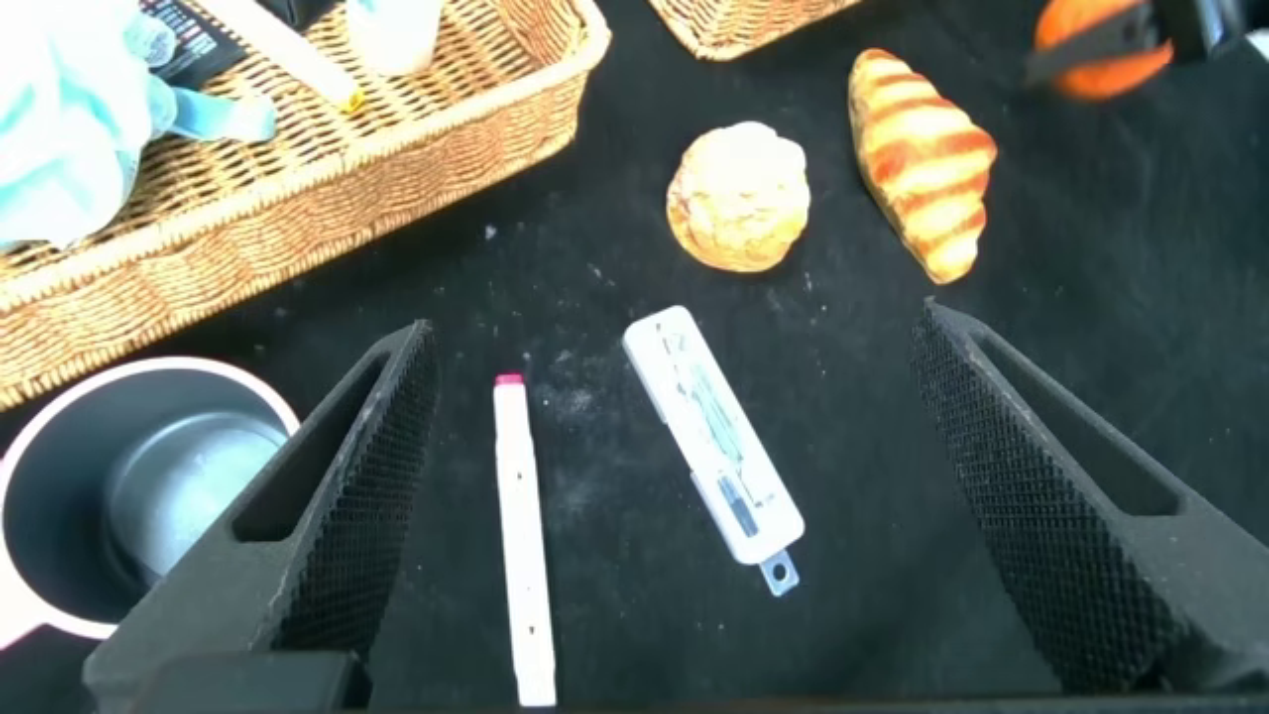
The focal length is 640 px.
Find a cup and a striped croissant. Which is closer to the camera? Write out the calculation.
Cup: at (143, 449), depth ≈ 24.5 cm
Striped croissant: at (926, 155), depth ≈ 36.5 cm
Comparison: 24.5 < 36.5
Closer: cup
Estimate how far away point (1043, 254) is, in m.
0.421
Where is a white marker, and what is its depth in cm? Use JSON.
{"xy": [518, 469], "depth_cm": 27.4}
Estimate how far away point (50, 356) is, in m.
0.232
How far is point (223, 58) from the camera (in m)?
0.296
